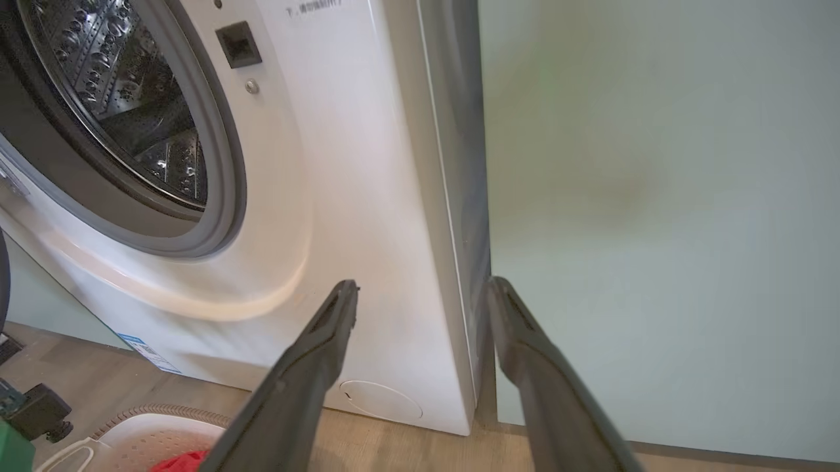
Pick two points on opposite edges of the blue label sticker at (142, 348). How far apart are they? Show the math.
Real span ~ 12.3 cm
Endpoints: (122, 333), (177, 374)
Span in the image = sqrt((177 - 122)**2 + (374 - 333)**2) = 69 px
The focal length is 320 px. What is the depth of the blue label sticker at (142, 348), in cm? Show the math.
Distance from the camera = focal length * real span / span in the image = 320 * 12.3 / 69 = 57.0 cm
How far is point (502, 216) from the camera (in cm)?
19.9
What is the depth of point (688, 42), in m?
0.126
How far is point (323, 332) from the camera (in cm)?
8.1
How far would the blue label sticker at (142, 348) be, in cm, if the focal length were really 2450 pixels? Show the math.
Distance from the camera = focal length * real span / span in the image = 2450 * 12.3 / 69 = 436.7 cm
